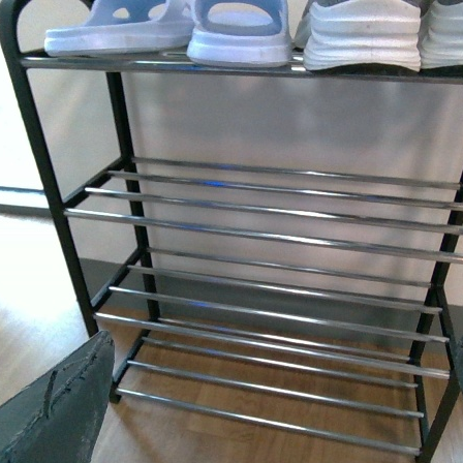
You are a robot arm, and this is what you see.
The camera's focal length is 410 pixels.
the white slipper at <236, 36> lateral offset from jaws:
left by 2 centimeters
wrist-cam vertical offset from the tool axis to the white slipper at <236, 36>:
up by 5 centimeters
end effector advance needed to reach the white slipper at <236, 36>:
32 centimeters
